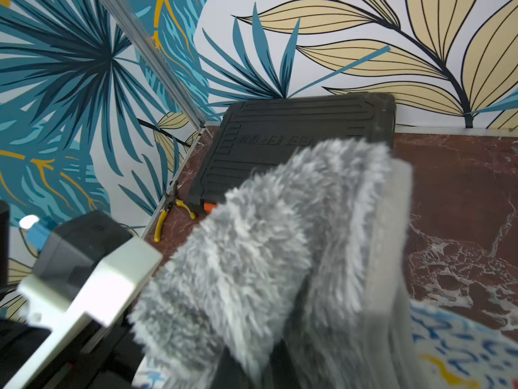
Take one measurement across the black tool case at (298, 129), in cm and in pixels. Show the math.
Physical size: about 38.7 cm
Edges: (203, 162), (393, 98)
Size in the image = sqrt((393 - 203)^2 + (162 - 98)^2) = 200 px
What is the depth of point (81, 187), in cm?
49.3
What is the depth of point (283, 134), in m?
0.451
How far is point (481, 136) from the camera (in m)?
0.386
